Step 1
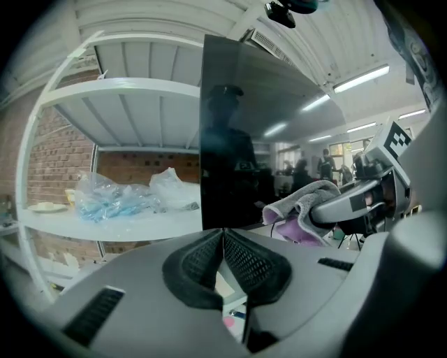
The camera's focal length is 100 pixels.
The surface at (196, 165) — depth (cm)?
Approx. 101.7 centimetres.

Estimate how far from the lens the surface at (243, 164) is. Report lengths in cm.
Approx. 24.4 centimetres.

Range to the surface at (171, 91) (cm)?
Approx. 27.5 centimetres.

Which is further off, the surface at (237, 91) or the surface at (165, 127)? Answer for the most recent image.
The surface at (165, 127).

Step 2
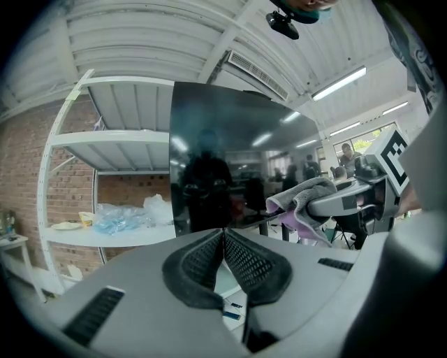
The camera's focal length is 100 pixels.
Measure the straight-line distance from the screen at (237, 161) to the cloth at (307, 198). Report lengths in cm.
Approx. 34.3 centimetres.

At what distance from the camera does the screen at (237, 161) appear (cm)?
Approx. 46.2 centimetres.

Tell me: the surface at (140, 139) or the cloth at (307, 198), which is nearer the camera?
The cloth at (307, 198).

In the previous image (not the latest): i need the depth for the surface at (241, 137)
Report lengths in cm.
Approx. 24.2 centimetres.

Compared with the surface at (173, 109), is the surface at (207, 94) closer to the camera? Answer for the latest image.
No.

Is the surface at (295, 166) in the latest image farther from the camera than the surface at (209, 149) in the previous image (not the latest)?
Yes.

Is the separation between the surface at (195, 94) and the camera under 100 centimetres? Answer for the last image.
Yes.

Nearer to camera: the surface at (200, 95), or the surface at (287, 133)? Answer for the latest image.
The surface at (200, 95).

